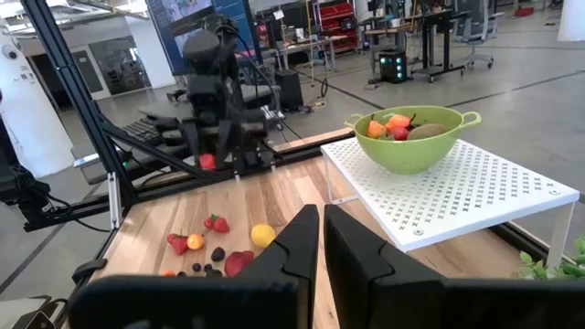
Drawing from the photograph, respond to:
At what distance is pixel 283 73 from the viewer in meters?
3.916

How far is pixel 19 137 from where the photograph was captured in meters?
3.399

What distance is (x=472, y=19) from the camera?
392.3 centimetres

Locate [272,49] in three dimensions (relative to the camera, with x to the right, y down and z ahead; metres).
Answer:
(-0.334, -1.826, 4.678)

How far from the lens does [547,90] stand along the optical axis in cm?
305.4

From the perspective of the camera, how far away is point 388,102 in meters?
3.668

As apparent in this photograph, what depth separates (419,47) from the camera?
461.2 centimetres

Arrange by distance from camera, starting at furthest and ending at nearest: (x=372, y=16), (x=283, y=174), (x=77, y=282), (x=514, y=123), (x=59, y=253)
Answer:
(x=372, y=16) → (x=514, y=123) → (x=59, y=253) → (x=283, y=174) → (x=77, y=282)

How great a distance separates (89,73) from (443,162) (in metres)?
5.176

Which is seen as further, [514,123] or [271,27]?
[271,27]

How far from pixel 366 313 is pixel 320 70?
223.94 inches

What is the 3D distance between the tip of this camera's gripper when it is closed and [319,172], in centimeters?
70.2

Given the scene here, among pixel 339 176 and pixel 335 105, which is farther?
pixel 335 105

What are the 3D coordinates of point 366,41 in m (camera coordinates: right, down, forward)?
(1.320, -2.254, 5.381)

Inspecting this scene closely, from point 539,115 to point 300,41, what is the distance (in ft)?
11.192

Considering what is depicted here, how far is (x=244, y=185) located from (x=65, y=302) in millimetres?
440

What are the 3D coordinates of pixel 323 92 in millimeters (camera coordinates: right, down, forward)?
(441, -1114, 4541)

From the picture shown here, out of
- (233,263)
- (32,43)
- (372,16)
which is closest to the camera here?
(233,263)

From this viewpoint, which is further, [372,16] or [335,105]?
[372,16]

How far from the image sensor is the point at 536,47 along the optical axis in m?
4.718

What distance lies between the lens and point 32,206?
78.7 centimetres

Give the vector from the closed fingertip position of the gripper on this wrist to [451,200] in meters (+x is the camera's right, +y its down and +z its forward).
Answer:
(0.183, 0.024, 0.257)

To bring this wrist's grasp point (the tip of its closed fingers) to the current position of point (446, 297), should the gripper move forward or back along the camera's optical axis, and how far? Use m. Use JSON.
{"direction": "back", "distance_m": 0.073}

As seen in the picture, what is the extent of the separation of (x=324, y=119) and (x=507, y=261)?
10.485ft

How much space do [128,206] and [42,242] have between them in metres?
2.224

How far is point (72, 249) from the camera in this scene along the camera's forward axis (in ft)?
7.146

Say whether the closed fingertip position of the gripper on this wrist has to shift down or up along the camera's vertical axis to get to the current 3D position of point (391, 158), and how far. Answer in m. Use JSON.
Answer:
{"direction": "up", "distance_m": 0.028}
